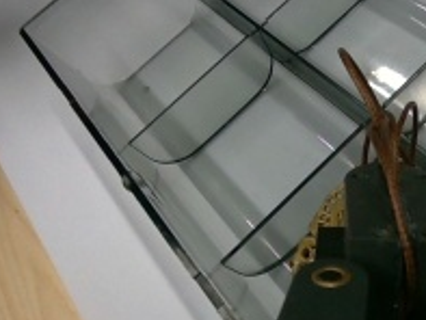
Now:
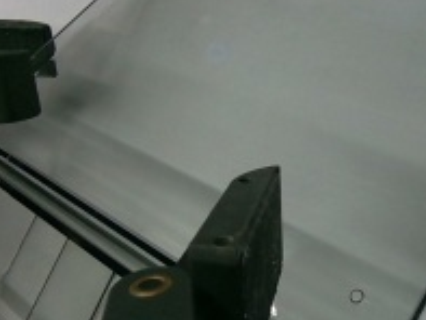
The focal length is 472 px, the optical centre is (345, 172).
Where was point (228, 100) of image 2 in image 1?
out of view
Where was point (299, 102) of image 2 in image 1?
out of view
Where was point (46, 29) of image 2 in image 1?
out of view
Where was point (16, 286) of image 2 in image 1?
out of view
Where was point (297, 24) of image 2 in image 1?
out of view
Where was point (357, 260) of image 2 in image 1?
out of view
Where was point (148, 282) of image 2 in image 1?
on the gripper
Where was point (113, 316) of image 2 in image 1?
on the gripper
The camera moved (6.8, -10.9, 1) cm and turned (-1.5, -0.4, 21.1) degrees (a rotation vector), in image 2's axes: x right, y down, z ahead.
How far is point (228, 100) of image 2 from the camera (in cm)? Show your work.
In image 1: out of view, so can't triangulate
Estimated depth ≈ 17.9 cm
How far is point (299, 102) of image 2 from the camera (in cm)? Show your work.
In image 1: out of view, so can't triangulate
Estimated depth ≈ 16.5 cm
